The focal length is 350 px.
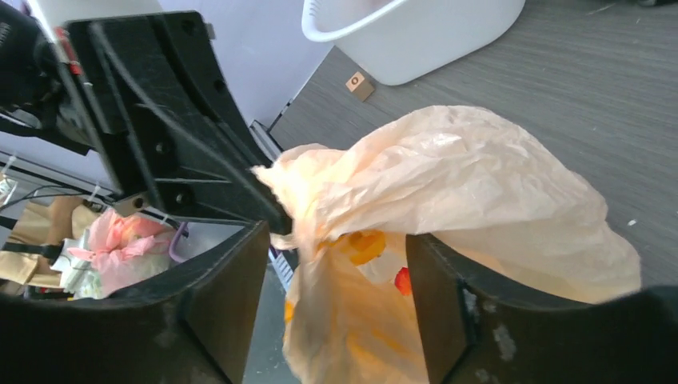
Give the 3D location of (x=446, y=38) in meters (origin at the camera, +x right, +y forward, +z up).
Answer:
(0.131, 0.425, 0.191)

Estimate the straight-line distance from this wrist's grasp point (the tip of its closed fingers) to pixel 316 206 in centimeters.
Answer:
2.0

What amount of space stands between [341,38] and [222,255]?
0.38 metres

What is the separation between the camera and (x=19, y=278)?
4.017 feet

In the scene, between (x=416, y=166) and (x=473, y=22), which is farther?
(x=473, y=22)

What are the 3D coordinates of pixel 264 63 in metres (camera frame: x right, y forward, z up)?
(-0.162, 0.730, 0.274)

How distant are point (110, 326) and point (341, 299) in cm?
11.2

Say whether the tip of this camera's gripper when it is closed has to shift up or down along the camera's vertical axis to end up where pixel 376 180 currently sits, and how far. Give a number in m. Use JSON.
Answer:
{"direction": "up", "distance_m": 0.021}

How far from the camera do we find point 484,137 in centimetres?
13.7

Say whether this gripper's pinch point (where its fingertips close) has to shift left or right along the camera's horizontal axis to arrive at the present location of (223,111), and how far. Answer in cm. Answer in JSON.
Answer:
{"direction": "left", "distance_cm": 5.6}

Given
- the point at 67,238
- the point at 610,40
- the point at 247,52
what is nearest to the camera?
the point at 610,40

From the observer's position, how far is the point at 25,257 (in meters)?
1.19

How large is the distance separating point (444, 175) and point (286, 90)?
71.2cm

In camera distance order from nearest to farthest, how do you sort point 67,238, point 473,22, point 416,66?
1. point 473,22
2. point 416,66
3. point 67,238

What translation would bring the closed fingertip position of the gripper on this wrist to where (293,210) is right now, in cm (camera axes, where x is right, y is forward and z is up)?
(-1.8, 0.4, 0.9)

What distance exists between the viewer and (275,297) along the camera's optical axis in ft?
1.70

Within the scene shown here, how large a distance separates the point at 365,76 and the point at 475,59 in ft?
0.62

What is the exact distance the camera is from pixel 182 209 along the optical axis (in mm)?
192

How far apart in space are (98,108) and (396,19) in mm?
328

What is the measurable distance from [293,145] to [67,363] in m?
0.62

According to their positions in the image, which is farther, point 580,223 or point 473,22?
point 473,22

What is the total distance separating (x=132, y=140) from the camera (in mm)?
174

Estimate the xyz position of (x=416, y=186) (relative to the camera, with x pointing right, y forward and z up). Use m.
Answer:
(0.027, 0.126, 0.002)

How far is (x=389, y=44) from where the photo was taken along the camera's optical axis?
16.95 inches

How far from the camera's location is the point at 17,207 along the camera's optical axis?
2.024 feet

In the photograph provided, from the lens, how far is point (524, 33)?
41.6cm

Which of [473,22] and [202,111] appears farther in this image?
[473,22]
